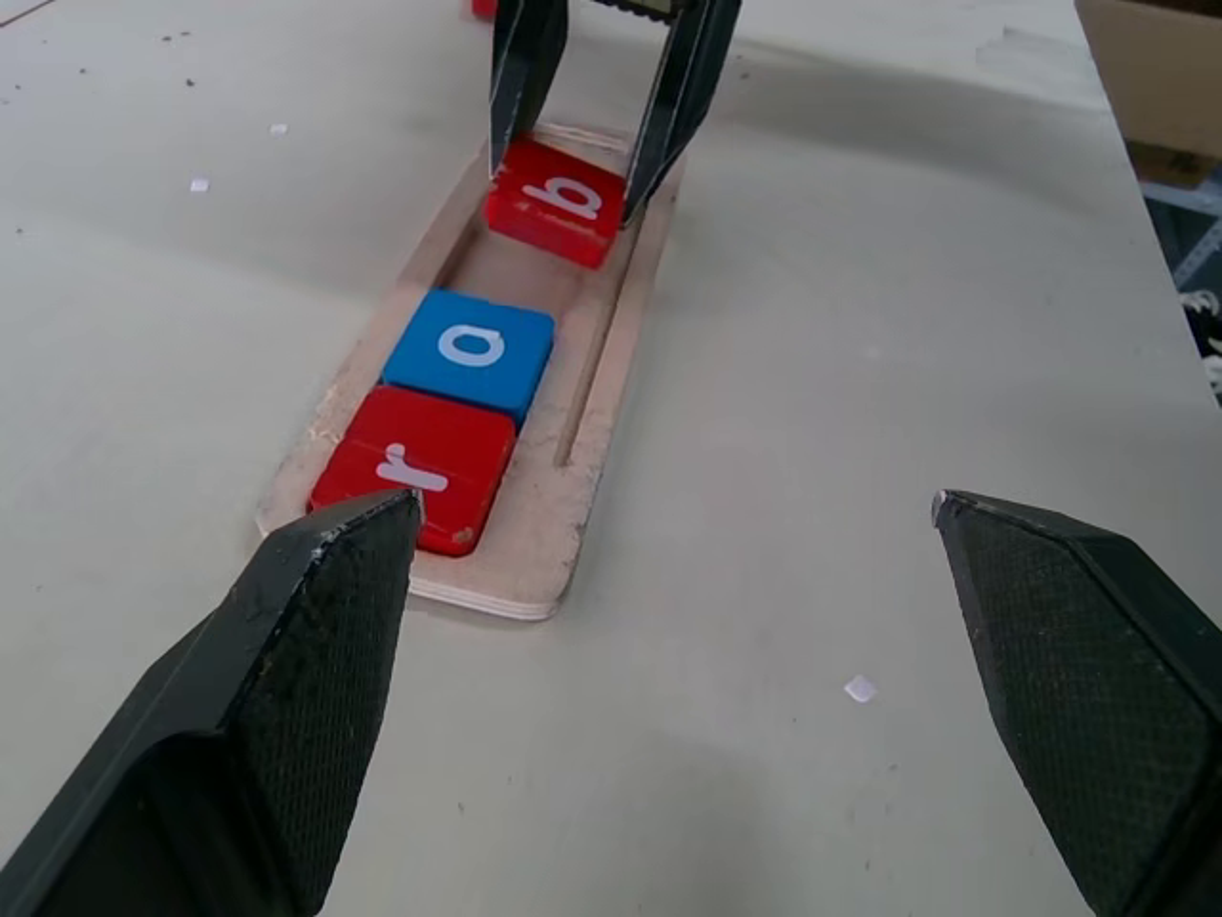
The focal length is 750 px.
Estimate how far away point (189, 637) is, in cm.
6.5
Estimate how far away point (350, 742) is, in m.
0.078
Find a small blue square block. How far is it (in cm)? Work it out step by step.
Position in the image: (478, 352)
Edge pixels: (407, 329), (541, 373)
Apparent size = √((541 − 407)² + (373 − 329)²) = 141 px
True size ≈ 3.2 cm
Depth = focal length × true size / apparent size = 750 × 3.2 / 141 = 17.0 cm
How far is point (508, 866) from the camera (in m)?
0.113
